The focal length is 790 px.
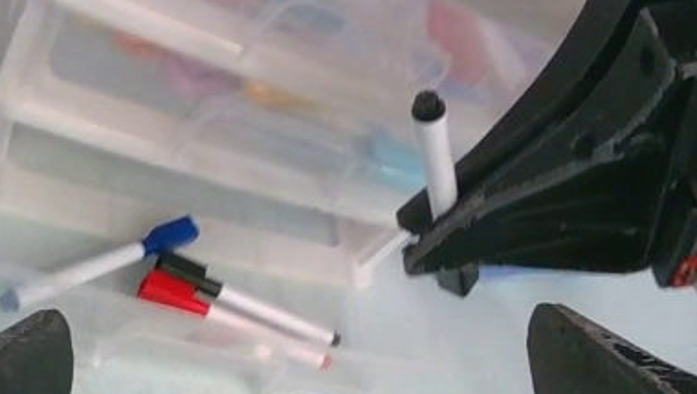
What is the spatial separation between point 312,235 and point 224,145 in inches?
5.25

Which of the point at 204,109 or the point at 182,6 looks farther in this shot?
the point at 204,109

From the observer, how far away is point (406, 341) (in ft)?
1.539

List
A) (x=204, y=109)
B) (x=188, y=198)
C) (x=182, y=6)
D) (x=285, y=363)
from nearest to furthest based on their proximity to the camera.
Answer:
(x=182, y=6)
(x=204, y=109)
(x=285, y=363)
(x=188, y=198)

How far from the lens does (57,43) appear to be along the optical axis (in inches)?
12.51

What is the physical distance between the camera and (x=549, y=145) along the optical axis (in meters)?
0.236

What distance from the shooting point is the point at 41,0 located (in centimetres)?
28.6

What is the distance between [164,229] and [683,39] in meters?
0.261

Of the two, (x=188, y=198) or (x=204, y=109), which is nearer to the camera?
(x=204, y=109)

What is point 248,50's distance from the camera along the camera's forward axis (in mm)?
308

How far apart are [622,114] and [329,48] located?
0.484 ft

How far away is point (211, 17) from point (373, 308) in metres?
0.222

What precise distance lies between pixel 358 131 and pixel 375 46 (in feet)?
0.143

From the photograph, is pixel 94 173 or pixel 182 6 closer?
pixel 182 6

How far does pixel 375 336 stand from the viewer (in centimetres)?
45.7

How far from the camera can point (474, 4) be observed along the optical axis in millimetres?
300

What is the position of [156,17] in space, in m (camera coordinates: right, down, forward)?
(-0.071, -0.066, 0.288)

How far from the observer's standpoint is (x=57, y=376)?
5.39 inches

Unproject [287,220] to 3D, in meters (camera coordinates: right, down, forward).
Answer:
(-0.037, 0.014, 0.468)

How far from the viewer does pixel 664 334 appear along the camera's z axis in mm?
641

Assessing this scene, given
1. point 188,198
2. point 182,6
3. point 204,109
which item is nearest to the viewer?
point 182,6

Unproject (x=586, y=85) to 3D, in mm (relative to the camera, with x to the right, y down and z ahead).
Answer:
(68, -32, 233)

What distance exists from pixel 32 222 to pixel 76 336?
63mm
